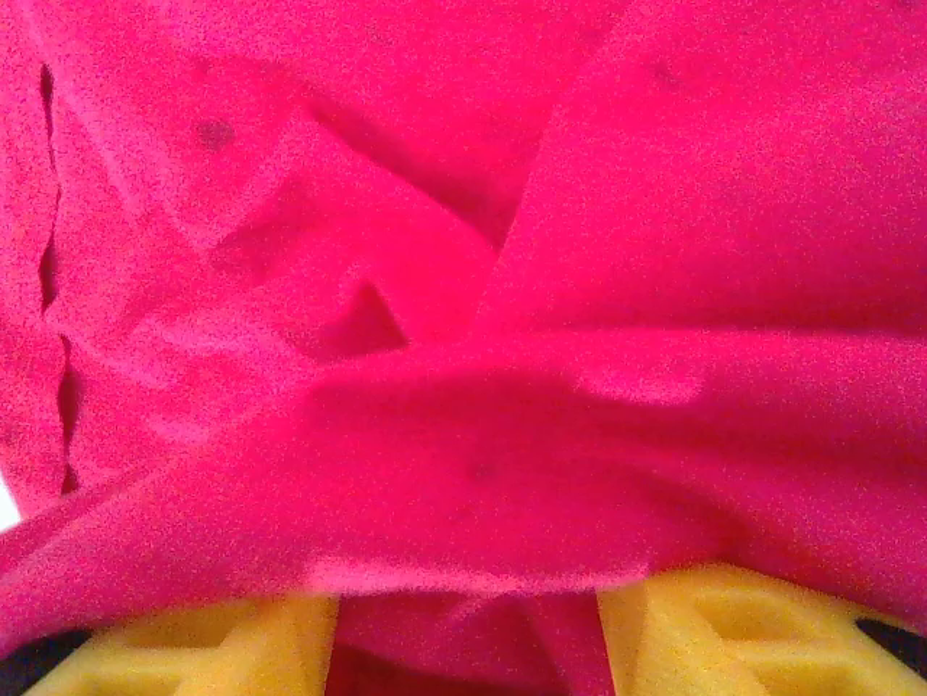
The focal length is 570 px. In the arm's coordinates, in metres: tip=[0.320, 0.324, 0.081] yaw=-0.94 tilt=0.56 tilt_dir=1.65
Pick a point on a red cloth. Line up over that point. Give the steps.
Red cloth: at (619, 213)
Going straight down, the gripper lands at: (578, 447)
Offset right in the picture ≈ 0.017 m
Offset up in the picture ≈ 0.056 m
Picture right, in the arm's axes = (cos(yaw), sin(yaw)) = (cos(-0.94), sin(-0.94)) = (0.590, -0.808)
Picture up, in the arm's axes = (-sin(yaw), cos(yaw)) = (0.808, 0.590)
Move = offset right * picture right + offset up * picture up = 0.017 * (0.590, -0.808) + 0.056 * (0.808, 0.590) = (0.055, 0.019) m
New position = tip + move = (0.320, 0.324) + (0.055, 0.019) = (0.375, 0.343) m
Distance to move = sqrt(0.055^2 + 0.019^2) = 0.058 m
Lined up already (within 0.02 m)? 0.058 >= 0.02, so no
